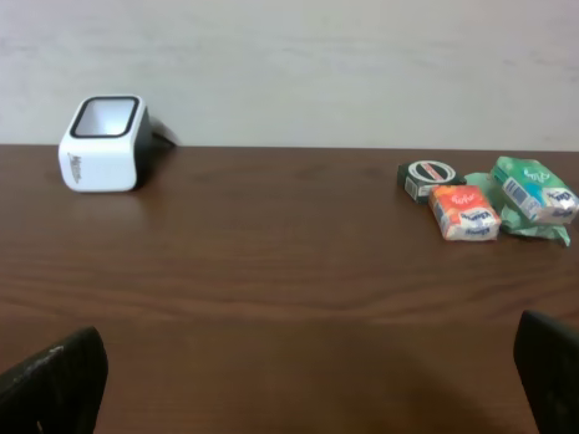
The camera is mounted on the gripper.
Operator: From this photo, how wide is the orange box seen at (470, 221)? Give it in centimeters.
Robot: 6.0
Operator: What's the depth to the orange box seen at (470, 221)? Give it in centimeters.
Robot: 40.5
